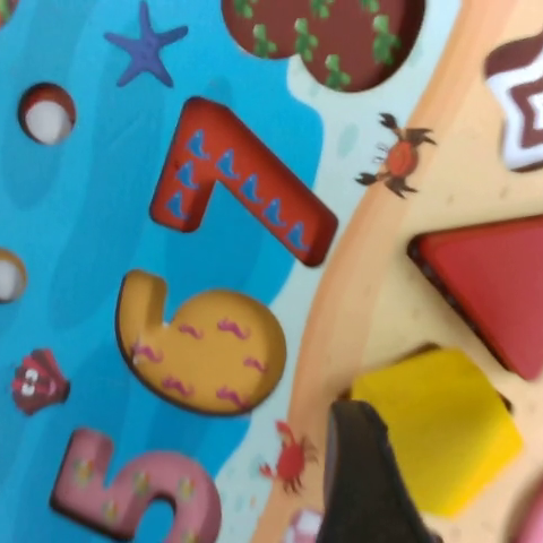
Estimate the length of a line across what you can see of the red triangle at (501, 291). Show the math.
Actual span ≈ 3.0 cm
Edge pixels: (492, 224), (512, 370)
Apparent span = √((512 - 492)² + (370 - 224)²) = 147 px
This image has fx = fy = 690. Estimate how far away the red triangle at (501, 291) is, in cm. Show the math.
Distance = focal length × actual span / apparent span = 690 × 3.0 / 147 = 14.1 cm
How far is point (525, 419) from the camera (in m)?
0.144
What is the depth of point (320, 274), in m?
0.142
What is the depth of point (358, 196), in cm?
13.9
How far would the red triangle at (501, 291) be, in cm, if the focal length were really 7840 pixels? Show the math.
Distance = focal length × actual span / apparent span = 7840 × 3.0 / 147 = 160.0 cm
